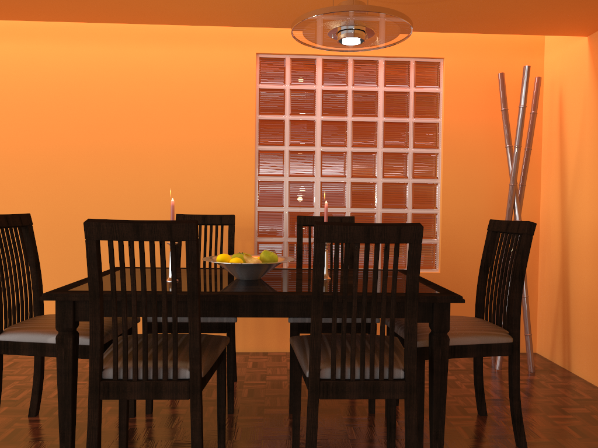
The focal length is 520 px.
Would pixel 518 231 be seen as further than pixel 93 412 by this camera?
Yes

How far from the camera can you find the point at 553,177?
290 cm

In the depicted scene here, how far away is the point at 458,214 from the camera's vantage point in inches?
119

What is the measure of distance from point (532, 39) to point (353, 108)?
112cm

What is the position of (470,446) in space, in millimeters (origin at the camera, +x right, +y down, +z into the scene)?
(608, 788, 1831)

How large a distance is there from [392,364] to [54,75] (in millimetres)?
2522

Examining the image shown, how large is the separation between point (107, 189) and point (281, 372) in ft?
4.61

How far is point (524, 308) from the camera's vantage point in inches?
107

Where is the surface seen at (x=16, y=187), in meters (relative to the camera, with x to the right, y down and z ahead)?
(-1.59, -0.20, 2.91)

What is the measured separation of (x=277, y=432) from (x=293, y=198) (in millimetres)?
1414

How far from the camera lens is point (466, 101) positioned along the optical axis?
2999mm

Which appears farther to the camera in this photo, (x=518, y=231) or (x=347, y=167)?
(x=347, y=167)

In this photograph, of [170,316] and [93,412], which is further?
[170,316]

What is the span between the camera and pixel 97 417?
4.45ft

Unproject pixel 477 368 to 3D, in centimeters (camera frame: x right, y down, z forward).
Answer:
(72, 59, 209)

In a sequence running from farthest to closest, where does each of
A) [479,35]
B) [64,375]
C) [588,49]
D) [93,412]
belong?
[479,35]
[588,49]
[64,375]
[93,412]

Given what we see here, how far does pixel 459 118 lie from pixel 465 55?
36 centimetres

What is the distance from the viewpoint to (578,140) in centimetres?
266

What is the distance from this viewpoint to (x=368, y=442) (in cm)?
185

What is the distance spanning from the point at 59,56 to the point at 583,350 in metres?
3.19

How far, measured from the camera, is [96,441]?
1355 mm

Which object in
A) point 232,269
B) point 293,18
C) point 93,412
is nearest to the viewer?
point 93,412

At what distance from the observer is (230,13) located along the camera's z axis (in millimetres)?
2341
